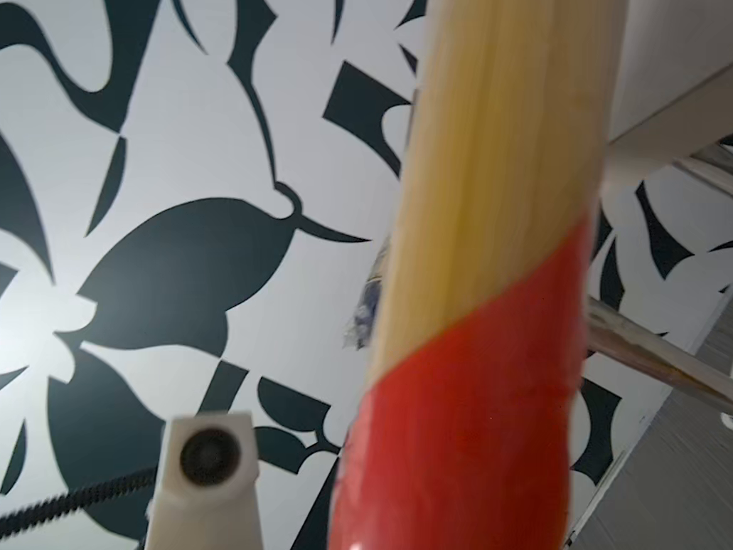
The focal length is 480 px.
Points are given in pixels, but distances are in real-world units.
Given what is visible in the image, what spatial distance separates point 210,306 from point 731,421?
1.647 feet

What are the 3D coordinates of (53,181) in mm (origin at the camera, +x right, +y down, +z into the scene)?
(-299, -84, 519)

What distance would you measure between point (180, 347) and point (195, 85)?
256mm

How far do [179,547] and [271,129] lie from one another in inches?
15.39

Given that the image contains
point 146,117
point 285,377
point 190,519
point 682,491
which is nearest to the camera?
point 190,519

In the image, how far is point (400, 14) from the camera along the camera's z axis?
0.472 meters

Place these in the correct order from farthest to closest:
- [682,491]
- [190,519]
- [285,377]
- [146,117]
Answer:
[285,377] → [146,117] → [682,491] → [190,519]

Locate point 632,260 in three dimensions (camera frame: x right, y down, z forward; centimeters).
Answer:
(31.1, -1.5, 52.2)

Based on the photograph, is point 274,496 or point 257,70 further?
point 274,496

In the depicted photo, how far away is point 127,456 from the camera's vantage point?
59.3cm

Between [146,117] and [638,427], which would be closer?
[146,117]

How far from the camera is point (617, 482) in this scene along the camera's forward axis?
0.501m

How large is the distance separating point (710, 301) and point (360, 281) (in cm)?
42.4

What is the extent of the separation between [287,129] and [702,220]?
47.1cm

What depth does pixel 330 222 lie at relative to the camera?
0.522m

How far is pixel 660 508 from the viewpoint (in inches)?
17.16

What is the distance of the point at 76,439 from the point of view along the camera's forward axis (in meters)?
0.590

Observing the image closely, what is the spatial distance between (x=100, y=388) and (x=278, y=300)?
0.217 metres

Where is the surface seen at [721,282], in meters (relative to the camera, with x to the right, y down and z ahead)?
(0.429, 0.008, 0.522)

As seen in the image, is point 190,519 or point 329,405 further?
point 329,405

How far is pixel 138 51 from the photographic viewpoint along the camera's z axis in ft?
1.600

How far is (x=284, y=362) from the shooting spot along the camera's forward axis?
561 mm

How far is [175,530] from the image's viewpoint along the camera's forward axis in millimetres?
184
